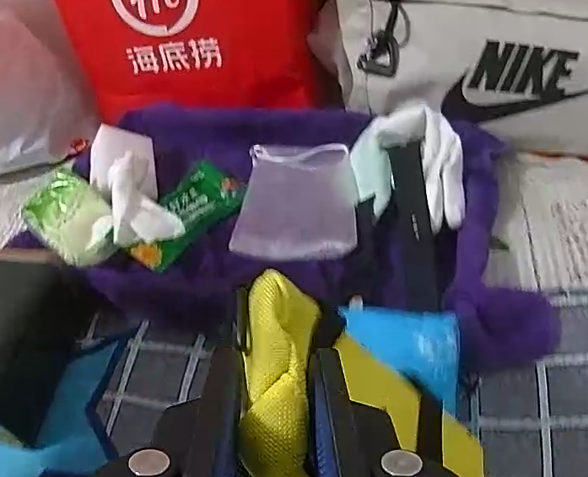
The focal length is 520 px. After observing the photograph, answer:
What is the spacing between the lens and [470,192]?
348 millimetres

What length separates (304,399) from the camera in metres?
0.106

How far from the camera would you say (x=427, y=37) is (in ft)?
1.262

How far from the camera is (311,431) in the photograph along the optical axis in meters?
0.103

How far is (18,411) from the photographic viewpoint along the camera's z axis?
0.901ft

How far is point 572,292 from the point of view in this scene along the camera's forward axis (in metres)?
0.300

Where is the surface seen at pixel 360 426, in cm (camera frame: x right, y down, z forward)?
(1.2, 3.4, 8.9)

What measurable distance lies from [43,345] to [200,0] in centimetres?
29.8

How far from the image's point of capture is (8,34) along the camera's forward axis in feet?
1.422

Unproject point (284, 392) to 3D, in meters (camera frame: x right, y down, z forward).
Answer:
(-0.002, 0.032, 0.105)

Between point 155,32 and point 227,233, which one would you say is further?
point 155,32

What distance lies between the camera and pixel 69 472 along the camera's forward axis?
27.2 centimetres

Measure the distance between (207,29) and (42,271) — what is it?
0.806 ft

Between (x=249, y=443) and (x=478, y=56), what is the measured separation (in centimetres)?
36.8

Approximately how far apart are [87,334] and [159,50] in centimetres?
26.0

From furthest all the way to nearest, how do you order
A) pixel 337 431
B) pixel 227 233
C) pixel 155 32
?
1. pixel 155 32
2. pixel 227 233
3. pixel 337 431

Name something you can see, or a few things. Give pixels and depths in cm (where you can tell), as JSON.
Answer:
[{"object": "dark green box", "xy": [3, 341], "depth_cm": 27.4}, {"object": "grey Nike bag", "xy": [517, 37], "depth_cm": 36.4}, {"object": "yellow fabric pouch", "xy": [277, 382], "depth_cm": 10.7}, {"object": "mesh pouch", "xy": [294, 201]}, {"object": "green tissue pack", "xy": [69, 217], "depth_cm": 35.8}, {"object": "purple fuzzy cloth", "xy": [501, 316], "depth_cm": 27.9}]

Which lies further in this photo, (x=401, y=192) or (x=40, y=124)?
(x=40, y=124)
